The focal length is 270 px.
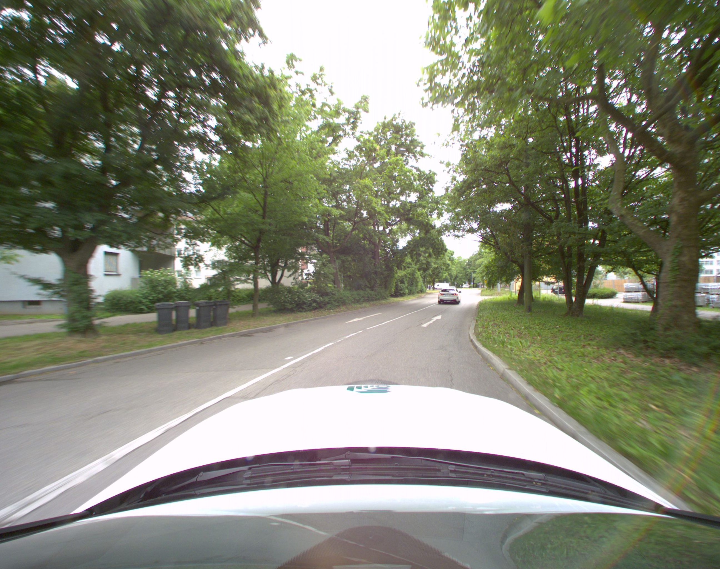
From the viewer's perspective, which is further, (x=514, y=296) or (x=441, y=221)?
(x=514, y=296)

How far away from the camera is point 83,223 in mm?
5979

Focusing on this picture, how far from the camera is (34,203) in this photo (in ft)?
17.6

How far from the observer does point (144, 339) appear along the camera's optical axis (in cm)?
726

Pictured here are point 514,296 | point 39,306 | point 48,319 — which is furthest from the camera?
point 514,296

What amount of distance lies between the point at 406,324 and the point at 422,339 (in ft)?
10.2

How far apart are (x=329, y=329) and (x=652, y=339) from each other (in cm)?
824

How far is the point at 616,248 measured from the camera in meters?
7.93

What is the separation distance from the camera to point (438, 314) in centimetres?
1500

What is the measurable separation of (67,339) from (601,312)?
20.2 m

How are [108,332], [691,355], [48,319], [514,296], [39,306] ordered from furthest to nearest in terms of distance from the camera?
1. [514,296]
2. [39,306]
3. [48,319]
4. [108,332]
5. [691,355]

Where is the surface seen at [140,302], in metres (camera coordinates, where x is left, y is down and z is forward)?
(12.30, 1.07, 14.77)

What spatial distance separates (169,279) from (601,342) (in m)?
20.0

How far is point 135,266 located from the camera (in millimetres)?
18802

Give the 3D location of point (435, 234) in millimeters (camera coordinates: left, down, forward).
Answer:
(-5321, -3624, 20208)

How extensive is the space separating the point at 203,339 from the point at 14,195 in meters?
4.68

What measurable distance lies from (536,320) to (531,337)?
3947 mm

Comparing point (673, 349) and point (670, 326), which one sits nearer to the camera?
point (673, 349)

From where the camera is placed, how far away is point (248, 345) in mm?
7324

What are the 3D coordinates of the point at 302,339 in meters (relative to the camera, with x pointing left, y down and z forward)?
(1.88, 1.66, 8.03)

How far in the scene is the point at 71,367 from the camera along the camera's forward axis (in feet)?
17.4

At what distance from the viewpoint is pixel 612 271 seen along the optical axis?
1466 cm

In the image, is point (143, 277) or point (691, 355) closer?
point (691, 355)
